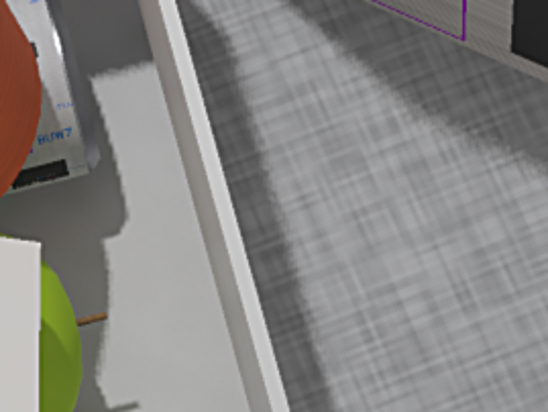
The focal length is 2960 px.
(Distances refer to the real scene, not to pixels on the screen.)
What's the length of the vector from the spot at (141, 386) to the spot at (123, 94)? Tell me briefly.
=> 0.110 metres or so.
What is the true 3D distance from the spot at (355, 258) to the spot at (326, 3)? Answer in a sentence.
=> It's about 0.099 metres.
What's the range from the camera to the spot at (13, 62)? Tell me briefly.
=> 0.919 metres, roughly.
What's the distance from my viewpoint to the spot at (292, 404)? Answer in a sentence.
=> It's about 0.995 metres away.
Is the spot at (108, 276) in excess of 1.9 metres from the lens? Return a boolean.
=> False
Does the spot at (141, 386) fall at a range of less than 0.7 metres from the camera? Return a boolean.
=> False
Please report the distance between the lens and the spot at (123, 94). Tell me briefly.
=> Around 1.042 metres.
